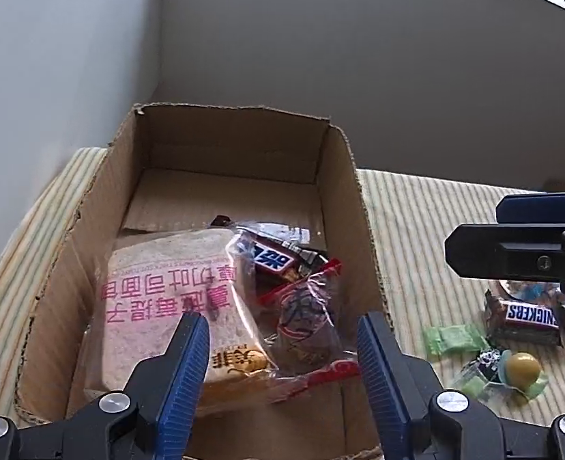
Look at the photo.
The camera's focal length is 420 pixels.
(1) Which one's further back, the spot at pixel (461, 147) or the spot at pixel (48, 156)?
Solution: the spot at pixel (461, 147)
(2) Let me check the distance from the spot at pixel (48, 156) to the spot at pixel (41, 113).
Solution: 1.6 inches
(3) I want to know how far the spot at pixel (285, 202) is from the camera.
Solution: 13.3 inches
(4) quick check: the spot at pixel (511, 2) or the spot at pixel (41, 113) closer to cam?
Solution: the spot at pixel (41, 113)
